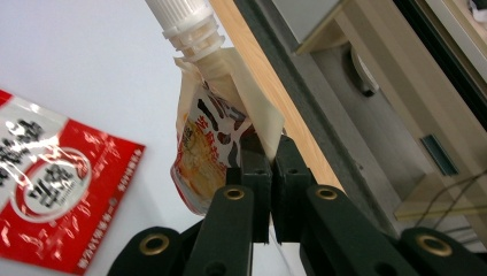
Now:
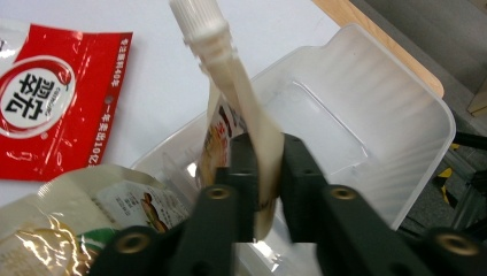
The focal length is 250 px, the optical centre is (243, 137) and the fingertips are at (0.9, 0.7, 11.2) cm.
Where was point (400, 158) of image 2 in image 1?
out of view
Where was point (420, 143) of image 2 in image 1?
out of view
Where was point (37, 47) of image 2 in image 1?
[68, 140]
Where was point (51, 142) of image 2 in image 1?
[57, 231]
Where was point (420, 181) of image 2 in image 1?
out of view
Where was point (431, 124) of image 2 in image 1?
out of view
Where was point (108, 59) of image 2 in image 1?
[121, 163]
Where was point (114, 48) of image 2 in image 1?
[127, 155]
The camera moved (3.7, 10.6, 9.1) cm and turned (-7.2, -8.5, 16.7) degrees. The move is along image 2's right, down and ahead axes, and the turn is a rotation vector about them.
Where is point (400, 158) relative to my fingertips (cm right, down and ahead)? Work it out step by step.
Match in image 1: out of view, so can't triangulate
Depth by eye ~ 24.0 cm
Right of the camera = (x - centre x) * depth / focal length = (400 - 243) * 24.0 / 250 = 15.1 cm
Down from the camera = (y - centre y) * depth / focal length = (158 - 137) * 24.0 / 250 = 2.0 cm
Offset = (right, down, depth) - fingertips = (15.1, 2.0, 24.0) - (0.9, 0.7, 11.2) = (14.2, 1.3, 12.8) cm
Would closing now pinch that exact spot? no
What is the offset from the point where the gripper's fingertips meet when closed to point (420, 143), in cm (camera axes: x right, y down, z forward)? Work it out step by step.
Match in image 1: out of view, so can't triangulate
Depth by eye ~ 21.8 cm
Right of the camera ~ 15.7 cm
Down from the camera ~ 0.5 cm
Offset = (right, down, depth) - fingertips = (15.7, 0.5, 21.8) - (0.9, 0.7, 11.2) = (14.8, -0.2, 10.6) cm
Would closing now pinch that exact spot? no
